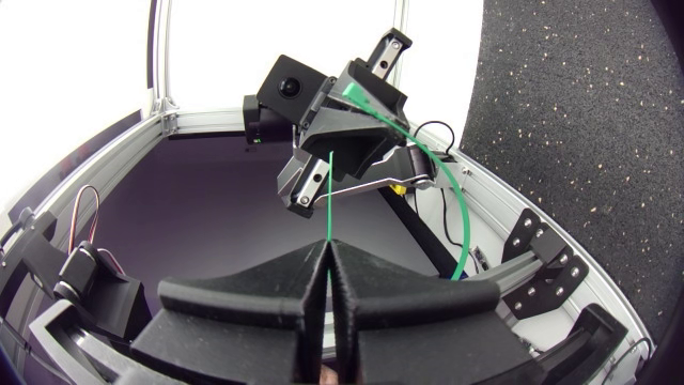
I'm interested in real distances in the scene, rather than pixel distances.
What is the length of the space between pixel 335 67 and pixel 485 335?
78.7 centimetres

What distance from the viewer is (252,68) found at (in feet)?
2.158

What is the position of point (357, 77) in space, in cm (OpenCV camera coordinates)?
(1.7, -6.9, 15.2)

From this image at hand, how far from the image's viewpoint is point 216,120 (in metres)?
0.664

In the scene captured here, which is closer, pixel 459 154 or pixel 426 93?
pixel 459 154

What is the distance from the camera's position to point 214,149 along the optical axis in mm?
2754

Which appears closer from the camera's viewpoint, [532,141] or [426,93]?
[532,141]

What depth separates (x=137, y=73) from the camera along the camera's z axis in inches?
18.19

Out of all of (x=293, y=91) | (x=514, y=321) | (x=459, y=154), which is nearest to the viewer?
(x=293, y=91)

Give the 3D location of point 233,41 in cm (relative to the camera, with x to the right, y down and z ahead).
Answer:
(-29.5, -41.7, 60.0)

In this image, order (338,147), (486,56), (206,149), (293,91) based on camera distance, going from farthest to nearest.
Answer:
(206,149), (486,56), (293,91), (338,147)

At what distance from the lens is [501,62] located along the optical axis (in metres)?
0.332

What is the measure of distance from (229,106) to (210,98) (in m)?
0.081

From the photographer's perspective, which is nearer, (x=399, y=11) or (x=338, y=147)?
(x=338, y=147)

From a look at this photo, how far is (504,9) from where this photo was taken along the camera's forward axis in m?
0.282

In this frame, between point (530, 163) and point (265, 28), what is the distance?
2.438 ft

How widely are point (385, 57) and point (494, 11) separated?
0.396 m

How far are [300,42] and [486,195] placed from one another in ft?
2.123

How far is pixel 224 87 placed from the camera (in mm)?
661

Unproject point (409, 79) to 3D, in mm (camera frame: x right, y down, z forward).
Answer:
(240, -310, 677)

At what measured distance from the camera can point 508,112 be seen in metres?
0.341

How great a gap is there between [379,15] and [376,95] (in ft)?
2.322

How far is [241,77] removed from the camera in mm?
661
